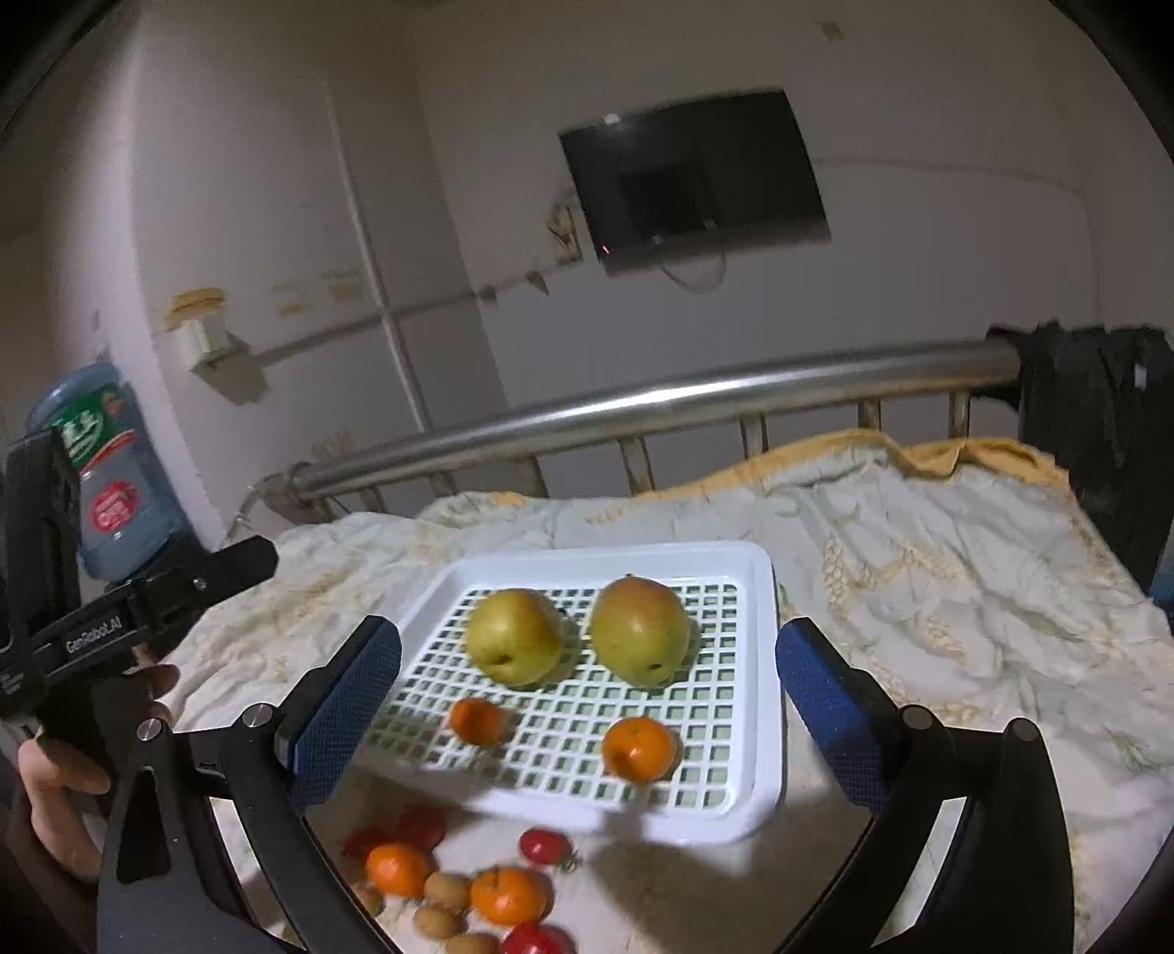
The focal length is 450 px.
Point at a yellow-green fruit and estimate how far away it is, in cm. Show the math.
Location: (637, 624)
Endpoints: (622, 679), (656, 582)
Size in pixels = √((656 - 622)² + (679 - 582)²) = 103 px
True size ≈ 6.7 cm
Distance from the camera = focal length · true size / size in pixels = 450 · 6.7 / 103 = 29.3 cm
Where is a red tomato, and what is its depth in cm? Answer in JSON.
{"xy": [540, 846], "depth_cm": 18.8}
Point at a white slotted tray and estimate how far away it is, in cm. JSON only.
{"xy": [723, 700], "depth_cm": 25.8}
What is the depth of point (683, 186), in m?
1.11
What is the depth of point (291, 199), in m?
0.73
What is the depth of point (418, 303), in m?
1.21
